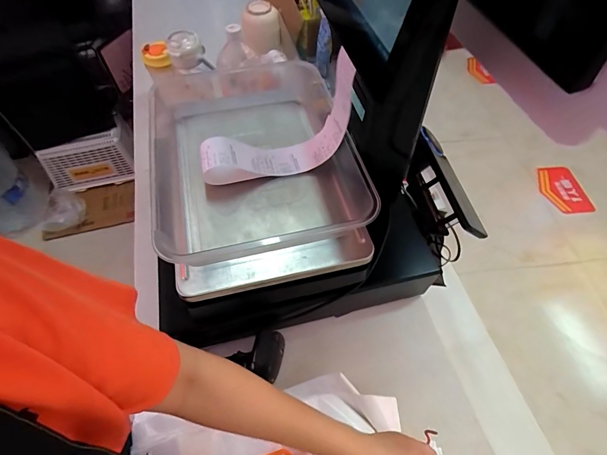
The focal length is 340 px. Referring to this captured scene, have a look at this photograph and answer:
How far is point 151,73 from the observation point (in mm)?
781

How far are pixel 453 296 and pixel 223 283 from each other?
0.568 metres

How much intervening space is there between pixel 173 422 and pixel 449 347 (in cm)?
53.6

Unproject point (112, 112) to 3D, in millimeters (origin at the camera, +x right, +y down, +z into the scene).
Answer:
(-886, -536, 1595)

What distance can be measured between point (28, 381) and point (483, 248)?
4.865ft

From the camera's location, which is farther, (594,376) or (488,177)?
(488,177)

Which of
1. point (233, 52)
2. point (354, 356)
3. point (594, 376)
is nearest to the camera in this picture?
point (354, 356)

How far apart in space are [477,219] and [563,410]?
1.010 meters

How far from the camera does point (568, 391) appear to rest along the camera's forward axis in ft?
3.803

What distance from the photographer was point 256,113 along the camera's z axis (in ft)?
1.944

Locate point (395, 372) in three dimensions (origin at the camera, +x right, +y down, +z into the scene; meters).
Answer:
(0.147, 0.233, 0.551)

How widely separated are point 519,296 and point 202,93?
4.335ft

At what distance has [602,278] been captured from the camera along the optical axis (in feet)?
4.486

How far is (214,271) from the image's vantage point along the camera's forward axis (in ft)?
1.417

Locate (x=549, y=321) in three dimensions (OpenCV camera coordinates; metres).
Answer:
(0.911, 0.350, 1.273)

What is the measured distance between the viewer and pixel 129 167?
160.9 centimetres

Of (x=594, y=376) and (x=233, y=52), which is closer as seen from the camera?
(x=233, y=52)

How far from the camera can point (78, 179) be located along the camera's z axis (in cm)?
159.0

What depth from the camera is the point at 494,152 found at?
1626mm

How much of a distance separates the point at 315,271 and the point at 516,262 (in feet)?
4.192

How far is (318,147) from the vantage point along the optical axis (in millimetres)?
517

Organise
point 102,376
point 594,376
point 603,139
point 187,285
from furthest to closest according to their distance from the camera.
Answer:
1. point 603,139
2. point 594,376
3. point 187,285
4. point 102,376
